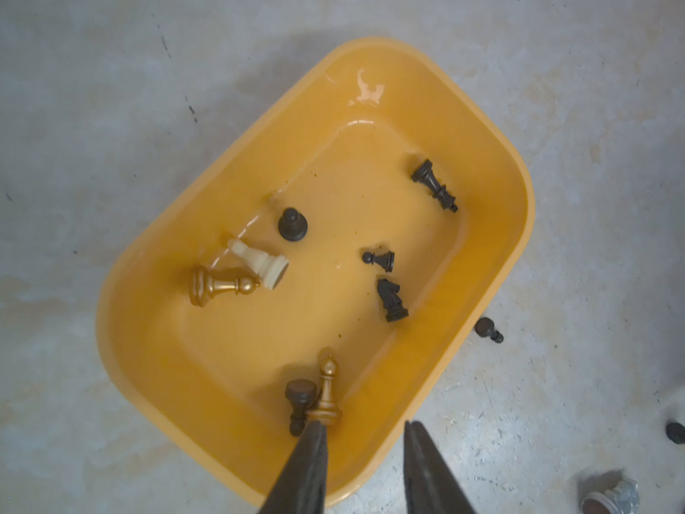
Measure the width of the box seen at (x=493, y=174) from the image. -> Approx. 0.164 m.
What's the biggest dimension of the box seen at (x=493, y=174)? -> Approx. 0.243 m.
